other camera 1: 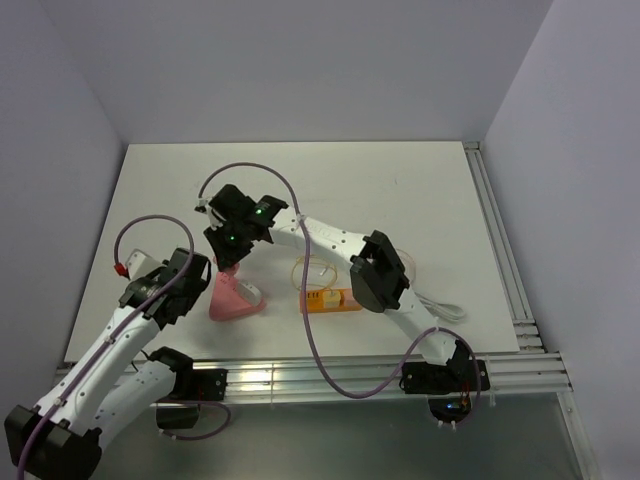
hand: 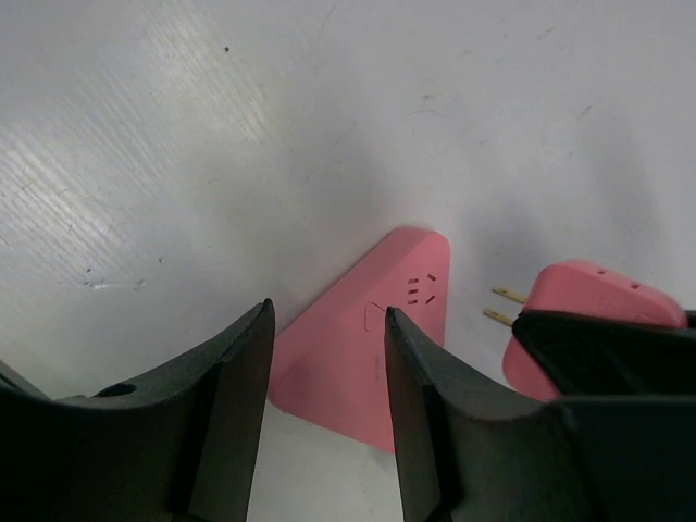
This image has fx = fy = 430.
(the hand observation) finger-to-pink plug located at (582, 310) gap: 0.102 m.
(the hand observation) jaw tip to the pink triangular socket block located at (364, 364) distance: 0.095 m.
